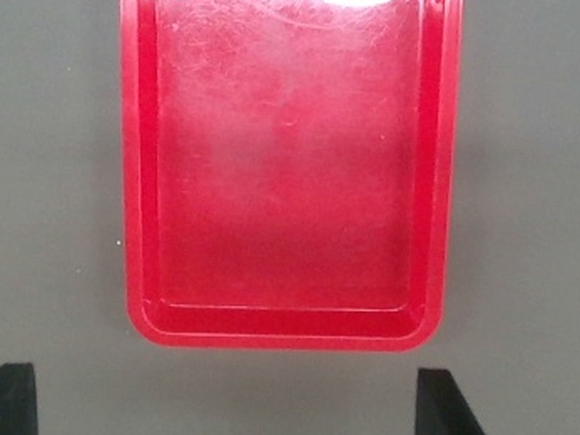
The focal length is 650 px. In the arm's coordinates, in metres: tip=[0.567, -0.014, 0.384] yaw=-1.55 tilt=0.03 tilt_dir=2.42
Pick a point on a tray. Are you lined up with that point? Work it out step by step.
Tray: pixel (291, 161)
Where the gripper would land: (267, 153)
Gap right in the picture ≈ 0.020 m
Gap up in the picture ≈ -0.007 m
Picture right, in the arm's axes = (cos(yaw), sin(yaw)) = (cos(-1.55), sin(-1.55)) = (0.021, -1.000)
Picture up, in the arm's axes = (-sin(yaw), cos(yaw)) = (1.000, 0.021)
Move = gap right · picture right + gap up · picture up = 0.020 · (0.021, -1.000) + (-0.007) · (1.000, 0.021) = (-0.007, -0.020) m
Goal = tip + move = (0.567, -0.014) + (-0.007, -0.020) = (0.560, -0.034) m
Distance to move = √((-0.007)² + (-0.020)²) = 0.021 m
Lined up (within 0.02 m)? 0.021 ≥ 0.02, so no
